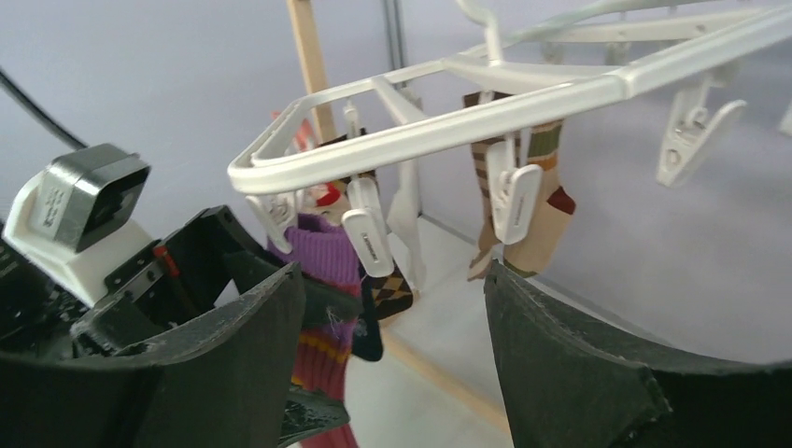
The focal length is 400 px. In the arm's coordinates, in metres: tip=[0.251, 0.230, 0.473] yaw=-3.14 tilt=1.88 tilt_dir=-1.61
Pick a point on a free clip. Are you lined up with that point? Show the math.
Free clip: at (690, 131)
Where the gripper would land if it went straight down: below the picture
Offset right in the picture ≈ 0.162 m
Offset up in the picture ≈ 0.094 m
Picture right, in the arm's axes = (cos(yaw), sin(yaw)) = (cos(-3.14), sin(-3.14)) = (-1.000, -0.002)
Picture up, in the arm's axes = (-sin(yaw), cos(yaw)) = (0.002, -1.000)
Move = offset right * picture right + offset up * picture up = 0.162 * (-1.000, -0.002) + 0.094 * (0.002, -1.000) = (-0.162, -0.094) m
New position = tip + move = (0.251, 0.230) + (-0.162, -0.094) = (0.089, 0.136) m
Length of the move = sqrt((-0.162)^2 + (-0.094)^2) = 0.187 m
Lined up (within 0.02 m)? 0.187 >= 0.02, so no
